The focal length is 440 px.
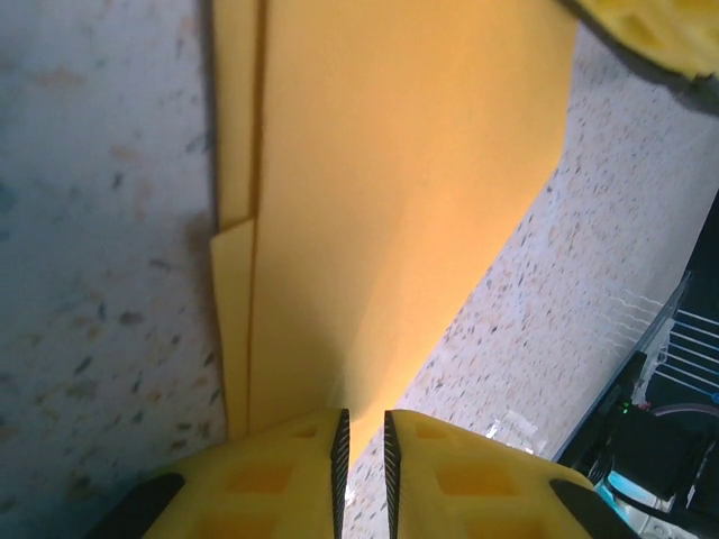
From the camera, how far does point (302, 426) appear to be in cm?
7.9

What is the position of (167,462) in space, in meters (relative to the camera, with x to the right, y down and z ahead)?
(-0.029, 0.029, 0.066)

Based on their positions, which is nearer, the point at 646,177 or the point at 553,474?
the point at 553,474

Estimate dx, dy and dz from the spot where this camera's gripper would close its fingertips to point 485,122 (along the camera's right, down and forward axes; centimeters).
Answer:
(2.6, -6.6, 0.2)

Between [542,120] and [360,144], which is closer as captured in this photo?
[360,144]

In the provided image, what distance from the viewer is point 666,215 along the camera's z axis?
0.30 meters

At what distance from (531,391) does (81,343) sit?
0.20 m

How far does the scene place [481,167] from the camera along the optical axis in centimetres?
10.1

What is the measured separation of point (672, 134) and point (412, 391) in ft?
0.71

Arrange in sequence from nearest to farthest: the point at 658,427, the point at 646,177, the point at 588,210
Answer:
the point at 588,210
the point at 646,177
the point at 658,427

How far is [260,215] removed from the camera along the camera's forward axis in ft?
0.20

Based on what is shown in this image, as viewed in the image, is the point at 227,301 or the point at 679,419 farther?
the point at 679,419

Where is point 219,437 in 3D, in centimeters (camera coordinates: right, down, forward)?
(-2.3, 2.8, 7.2)

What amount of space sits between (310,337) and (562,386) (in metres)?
0.22

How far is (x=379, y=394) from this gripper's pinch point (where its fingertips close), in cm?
1.2

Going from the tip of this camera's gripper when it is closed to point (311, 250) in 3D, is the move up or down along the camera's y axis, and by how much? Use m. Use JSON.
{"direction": "up", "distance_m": 0.037}

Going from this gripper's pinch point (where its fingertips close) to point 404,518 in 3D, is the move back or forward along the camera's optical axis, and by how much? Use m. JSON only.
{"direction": "back", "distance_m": 0.024}

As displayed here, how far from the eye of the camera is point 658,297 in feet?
1.42

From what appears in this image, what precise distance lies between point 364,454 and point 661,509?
0.38m

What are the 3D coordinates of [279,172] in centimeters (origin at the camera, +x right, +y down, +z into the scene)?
(-1.1, -1.4, 6.2)

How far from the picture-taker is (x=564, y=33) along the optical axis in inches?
4.17

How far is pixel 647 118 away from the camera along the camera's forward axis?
0.19 meters

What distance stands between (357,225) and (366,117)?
0.72 inches

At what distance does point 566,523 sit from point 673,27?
75 millimetres

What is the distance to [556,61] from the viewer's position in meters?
0.11

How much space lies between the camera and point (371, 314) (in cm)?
9.1

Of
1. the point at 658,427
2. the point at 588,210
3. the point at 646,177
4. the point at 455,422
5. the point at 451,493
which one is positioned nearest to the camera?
the point at 451,493
